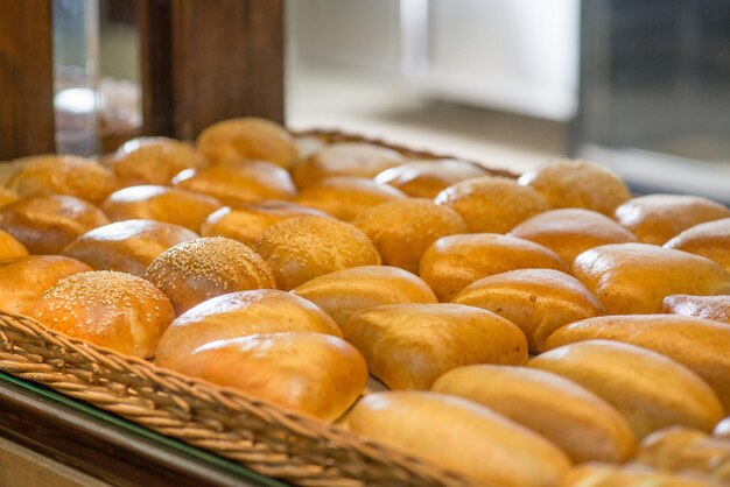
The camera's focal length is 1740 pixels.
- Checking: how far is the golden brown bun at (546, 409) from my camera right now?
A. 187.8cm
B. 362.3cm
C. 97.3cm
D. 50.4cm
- C.
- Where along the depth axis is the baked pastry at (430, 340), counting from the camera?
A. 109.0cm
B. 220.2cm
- A.
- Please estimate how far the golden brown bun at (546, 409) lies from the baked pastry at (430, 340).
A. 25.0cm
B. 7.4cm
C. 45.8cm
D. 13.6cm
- D.
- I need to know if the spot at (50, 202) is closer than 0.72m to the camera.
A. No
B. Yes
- A.
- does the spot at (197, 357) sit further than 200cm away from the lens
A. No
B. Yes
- A.
